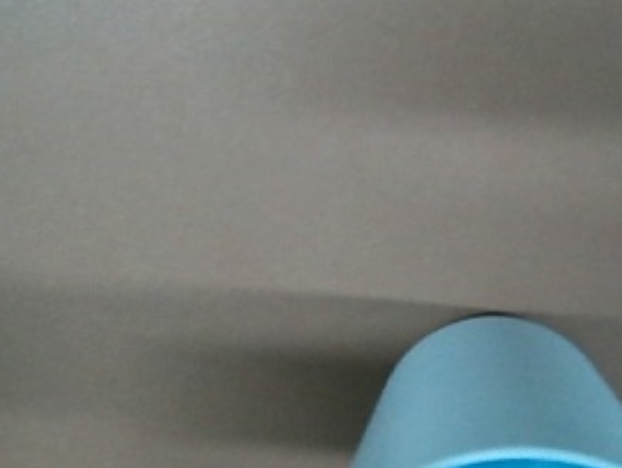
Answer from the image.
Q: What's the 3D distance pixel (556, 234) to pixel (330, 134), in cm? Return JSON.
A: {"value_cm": 5.9}
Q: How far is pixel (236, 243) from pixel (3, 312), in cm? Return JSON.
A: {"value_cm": 6.5}
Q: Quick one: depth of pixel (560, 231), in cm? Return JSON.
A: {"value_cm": 21.2}
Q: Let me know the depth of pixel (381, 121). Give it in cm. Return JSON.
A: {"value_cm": 21.0}
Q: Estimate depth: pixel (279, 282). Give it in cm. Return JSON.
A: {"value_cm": 22.5}
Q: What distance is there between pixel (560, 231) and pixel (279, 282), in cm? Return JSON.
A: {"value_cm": 7.0}
